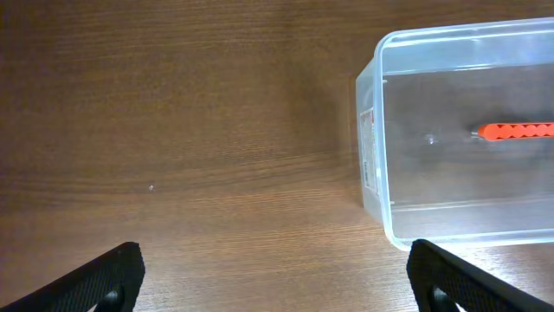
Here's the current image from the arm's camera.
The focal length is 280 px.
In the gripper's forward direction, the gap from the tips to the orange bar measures 218 mm.
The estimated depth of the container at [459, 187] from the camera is 334 mm.
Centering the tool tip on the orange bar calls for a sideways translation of 270 mm right.
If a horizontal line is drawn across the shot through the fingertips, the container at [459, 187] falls above it.
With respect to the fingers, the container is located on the right.
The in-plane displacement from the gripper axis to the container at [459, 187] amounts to 217 mm right and 108 mm down.
